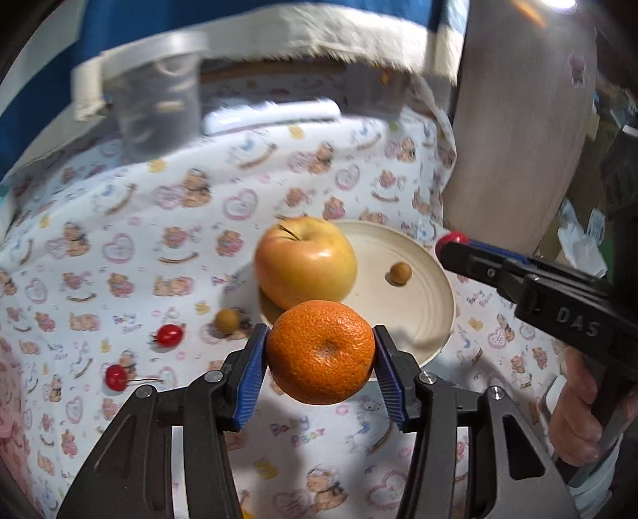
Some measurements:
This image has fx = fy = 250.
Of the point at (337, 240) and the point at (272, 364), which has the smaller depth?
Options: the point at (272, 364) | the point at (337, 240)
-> the point at (272, 364)
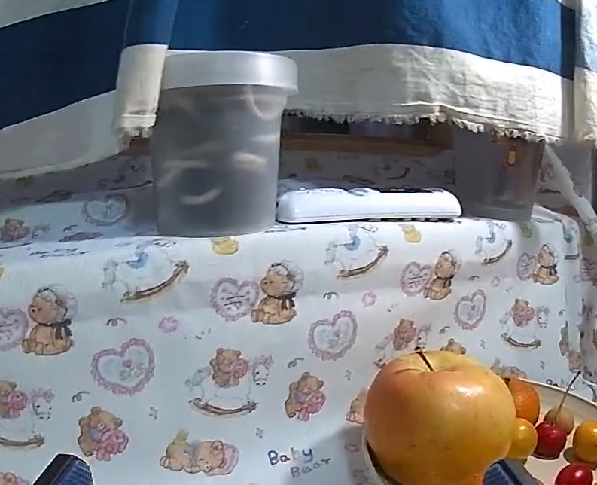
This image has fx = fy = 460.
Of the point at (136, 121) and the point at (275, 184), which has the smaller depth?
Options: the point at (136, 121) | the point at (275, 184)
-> the point at (136, 121)
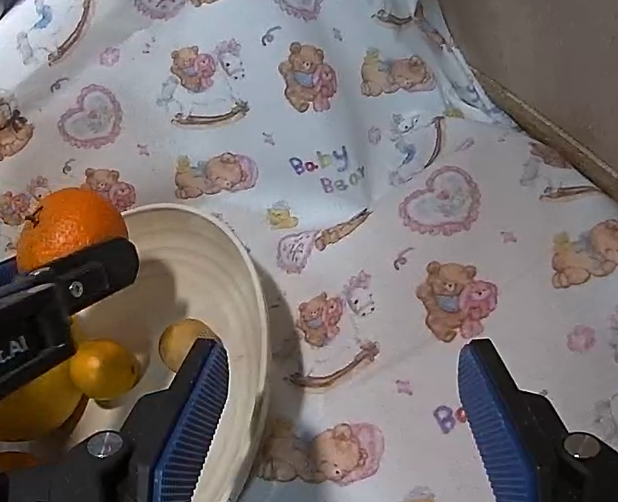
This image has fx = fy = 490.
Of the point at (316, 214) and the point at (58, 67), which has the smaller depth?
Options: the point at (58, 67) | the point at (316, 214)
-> the point at (58, 67)
